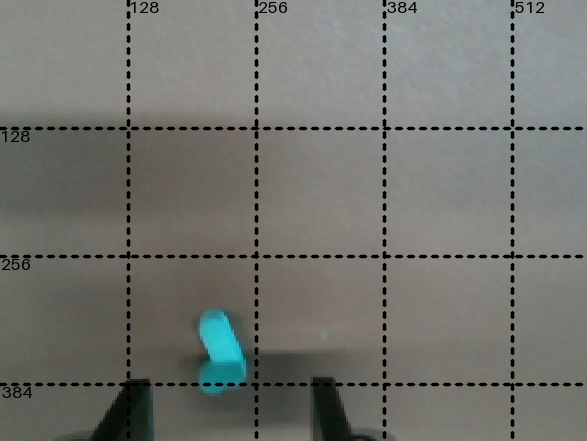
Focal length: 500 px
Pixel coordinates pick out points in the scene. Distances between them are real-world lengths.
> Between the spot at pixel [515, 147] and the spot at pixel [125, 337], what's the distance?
14.2 centimetres.
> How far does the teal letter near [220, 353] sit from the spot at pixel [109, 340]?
3.8 centimetres.
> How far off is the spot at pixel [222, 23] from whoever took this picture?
14.6 centimetres.
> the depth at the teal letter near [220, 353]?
16.4 centimetres.
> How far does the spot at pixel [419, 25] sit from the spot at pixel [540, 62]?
4.0 centimetres.
